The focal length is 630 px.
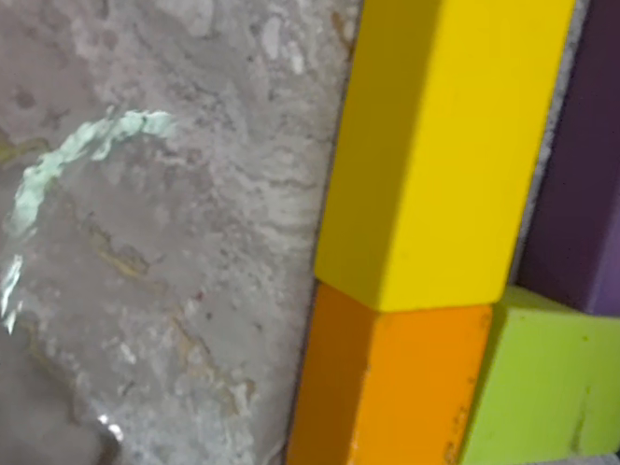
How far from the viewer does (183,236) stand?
91 millimetres

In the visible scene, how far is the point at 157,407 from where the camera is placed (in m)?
0.10

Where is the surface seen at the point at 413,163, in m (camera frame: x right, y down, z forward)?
(0.013, -0.010, 0.097)

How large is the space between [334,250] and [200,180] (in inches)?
1.06

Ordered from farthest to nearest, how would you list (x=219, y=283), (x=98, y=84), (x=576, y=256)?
(x=576, y=256), (x=219, y=283), (x=98, y=84)

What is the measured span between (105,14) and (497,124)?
0.06 metres

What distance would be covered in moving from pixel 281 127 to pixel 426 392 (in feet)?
0.16

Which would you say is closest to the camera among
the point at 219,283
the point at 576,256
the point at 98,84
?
the point at 98,84

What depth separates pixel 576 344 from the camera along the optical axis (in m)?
0.14

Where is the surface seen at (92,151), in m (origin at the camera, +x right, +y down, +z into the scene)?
(-0.028, -0.010, 0.077)

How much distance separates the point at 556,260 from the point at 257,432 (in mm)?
72

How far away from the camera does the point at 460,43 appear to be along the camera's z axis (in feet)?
0.32

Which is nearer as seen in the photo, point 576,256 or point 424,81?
point 424,81

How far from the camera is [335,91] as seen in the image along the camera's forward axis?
10.4cm

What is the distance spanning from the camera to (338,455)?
0.358ft

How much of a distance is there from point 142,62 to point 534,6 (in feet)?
0.20

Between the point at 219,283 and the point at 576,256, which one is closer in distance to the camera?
the point at 219,283

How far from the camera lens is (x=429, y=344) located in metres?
0.11

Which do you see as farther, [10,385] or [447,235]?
[447,235]

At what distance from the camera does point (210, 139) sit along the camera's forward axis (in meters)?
0.09

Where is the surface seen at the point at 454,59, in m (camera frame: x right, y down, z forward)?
(0.019, -0.023, 0.097)

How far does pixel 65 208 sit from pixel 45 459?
0.114 ft

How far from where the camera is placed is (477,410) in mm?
129
